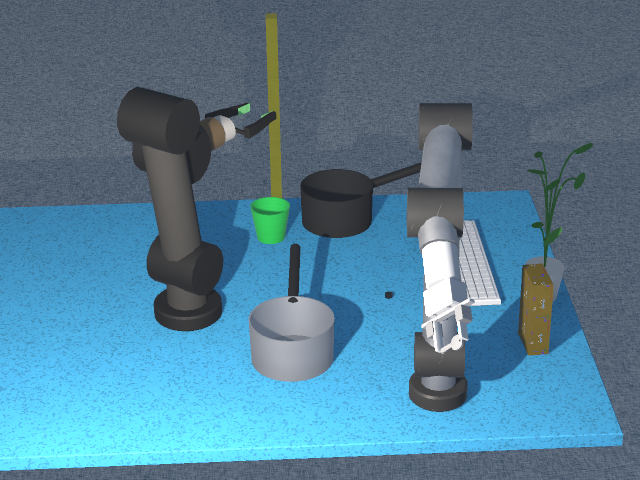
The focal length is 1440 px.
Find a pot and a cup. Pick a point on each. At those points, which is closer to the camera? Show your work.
Pot: pixel (292, 326), depth ≈ 295.8 cm
Cup: pixel (270, 219), depth ≈ 326.7 cm
Depths: 295.8 < 326.7
Closer: pot
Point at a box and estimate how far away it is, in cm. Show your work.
Location: (535, 309)
Edge pixels: (532, 354), (538, 264)
Apparent size = √((538 − 532)² + (354 − 264)²) = 90 px
Actual size ≈ 18.2 cm
Distance from the camera = focal length × actual size ÷ apparent size = 1440 × 18.2 ÷ 90 = 291.2 cm
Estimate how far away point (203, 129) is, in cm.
292.9
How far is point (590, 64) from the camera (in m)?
6.310
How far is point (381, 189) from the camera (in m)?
5.286
